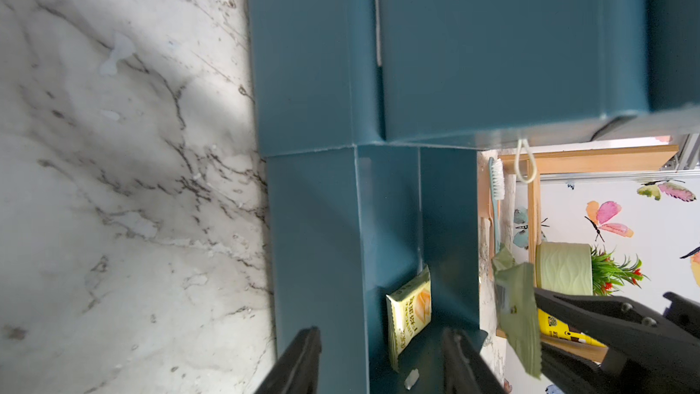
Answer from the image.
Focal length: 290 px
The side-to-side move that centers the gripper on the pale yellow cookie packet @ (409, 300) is 2 centimeters right.
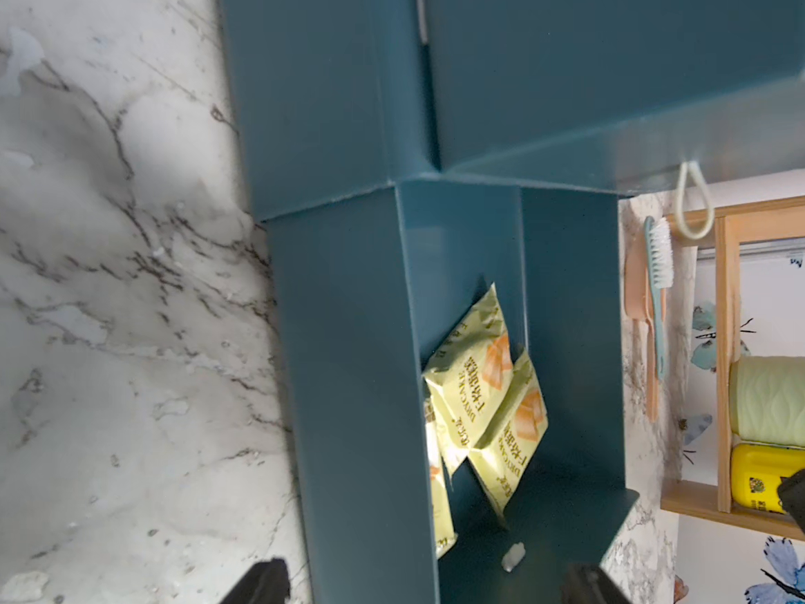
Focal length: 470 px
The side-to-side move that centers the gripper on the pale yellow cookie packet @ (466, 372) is 2 centimeters right.
